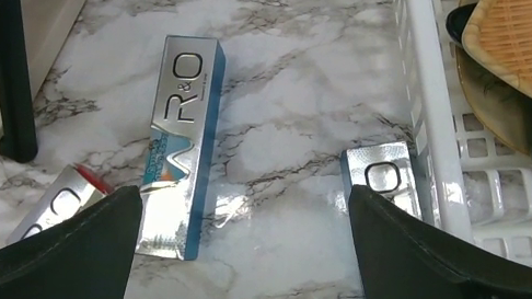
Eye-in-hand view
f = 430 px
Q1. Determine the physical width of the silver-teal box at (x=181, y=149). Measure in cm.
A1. 5.3 centimetres

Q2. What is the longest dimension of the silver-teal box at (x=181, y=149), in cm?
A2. 18.3 centimetres

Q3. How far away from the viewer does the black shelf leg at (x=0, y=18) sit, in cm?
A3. 32.0 centimetres

